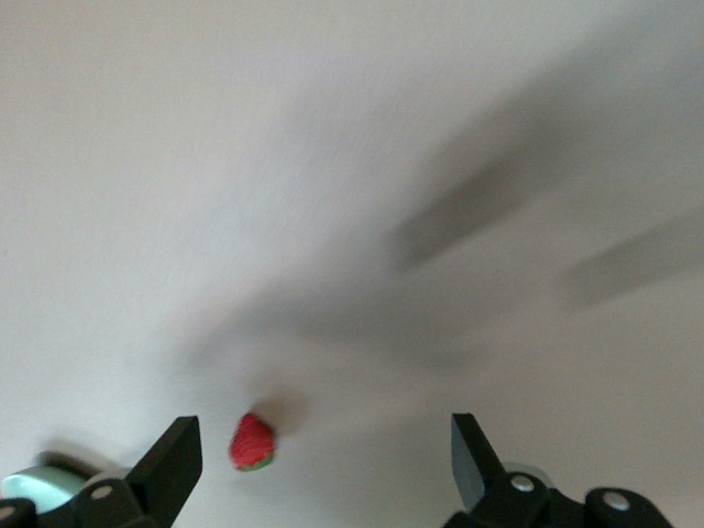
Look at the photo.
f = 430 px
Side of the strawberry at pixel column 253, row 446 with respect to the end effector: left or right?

left

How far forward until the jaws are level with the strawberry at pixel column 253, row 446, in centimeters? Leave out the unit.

12.2

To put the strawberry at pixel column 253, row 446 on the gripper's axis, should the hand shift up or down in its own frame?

down

